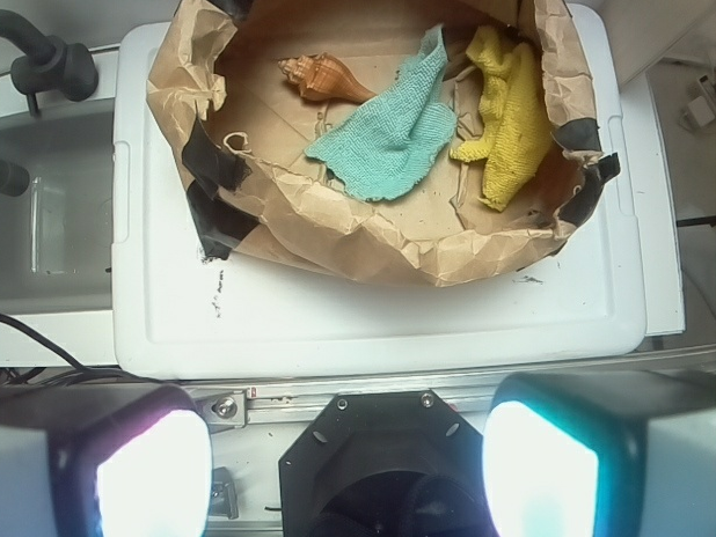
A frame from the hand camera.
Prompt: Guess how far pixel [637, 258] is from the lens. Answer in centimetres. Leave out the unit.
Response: 30.3

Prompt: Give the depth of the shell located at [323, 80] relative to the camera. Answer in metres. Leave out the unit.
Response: 0.279

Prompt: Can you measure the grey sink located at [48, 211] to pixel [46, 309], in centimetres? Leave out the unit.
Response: 9.0

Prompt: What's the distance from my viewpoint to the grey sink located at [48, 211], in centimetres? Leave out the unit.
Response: 31.7

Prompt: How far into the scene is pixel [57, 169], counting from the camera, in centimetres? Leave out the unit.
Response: 31.8

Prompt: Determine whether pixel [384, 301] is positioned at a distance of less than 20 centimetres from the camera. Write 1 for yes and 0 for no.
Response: 0

